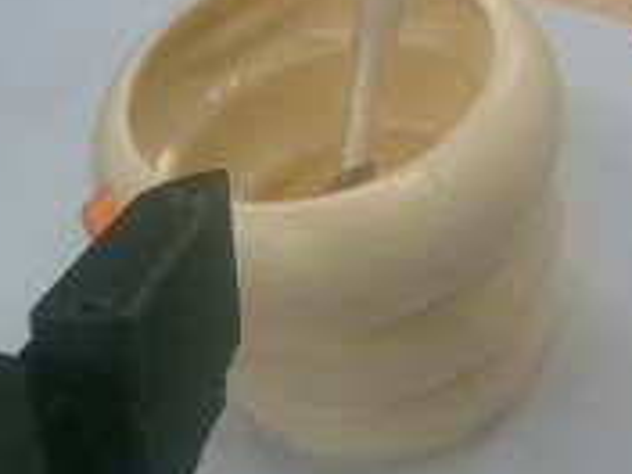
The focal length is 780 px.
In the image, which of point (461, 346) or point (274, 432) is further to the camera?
point (274, 432)

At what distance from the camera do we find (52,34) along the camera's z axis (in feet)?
1.23

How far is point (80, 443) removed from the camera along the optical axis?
0.08 m

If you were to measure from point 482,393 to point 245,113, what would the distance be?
0.308 ft

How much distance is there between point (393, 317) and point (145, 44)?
8.8cm

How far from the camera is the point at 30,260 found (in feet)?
0.94

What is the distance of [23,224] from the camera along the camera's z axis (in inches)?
11.75

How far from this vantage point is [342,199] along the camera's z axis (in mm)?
141

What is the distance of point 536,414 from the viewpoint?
208 millimetres

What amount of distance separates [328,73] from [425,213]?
0.263 feet

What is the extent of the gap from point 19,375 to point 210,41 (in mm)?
137

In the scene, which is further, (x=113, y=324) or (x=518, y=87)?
(x=518, y=87)

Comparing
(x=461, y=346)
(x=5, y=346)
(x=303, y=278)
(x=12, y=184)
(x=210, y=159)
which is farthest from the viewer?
(x=12, y=184)

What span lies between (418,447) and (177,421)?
126mm

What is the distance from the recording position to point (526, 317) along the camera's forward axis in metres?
0.18

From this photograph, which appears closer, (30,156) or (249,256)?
(249,256)

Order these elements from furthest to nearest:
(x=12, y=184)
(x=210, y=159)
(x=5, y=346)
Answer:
(x=12, y=184), (x=5, y=346), (x=210, y=159)

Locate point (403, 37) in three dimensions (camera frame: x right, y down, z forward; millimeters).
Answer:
(22, -49, 189)

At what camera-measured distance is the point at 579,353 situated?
216mm

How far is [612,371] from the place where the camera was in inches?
8.28

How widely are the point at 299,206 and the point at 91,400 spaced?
74 millimetres

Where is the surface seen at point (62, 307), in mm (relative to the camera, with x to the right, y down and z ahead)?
(-23, 6, 75)

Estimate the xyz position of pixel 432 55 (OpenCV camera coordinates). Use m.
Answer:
(0.028, -0.043, 0.184)
